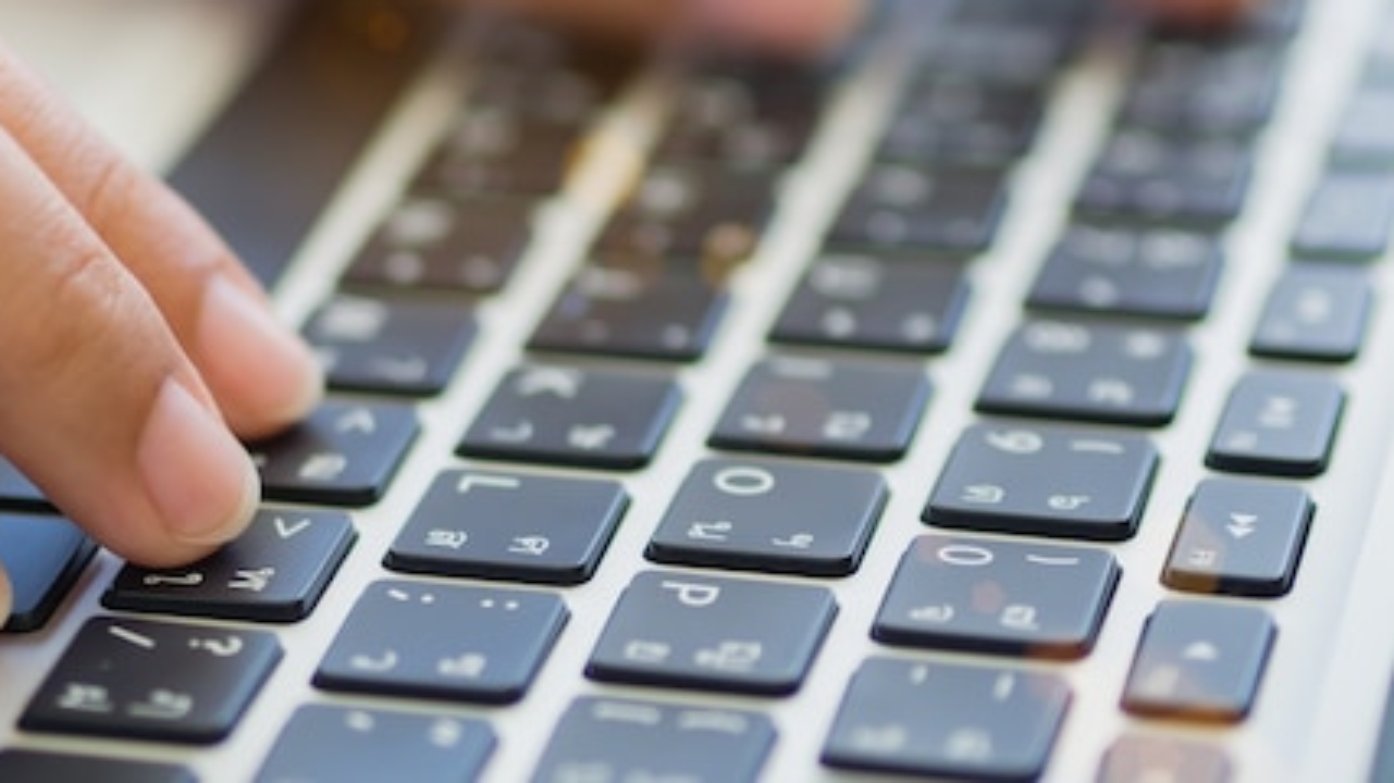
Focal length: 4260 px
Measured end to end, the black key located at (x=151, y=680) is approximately 1.5 centimeters.
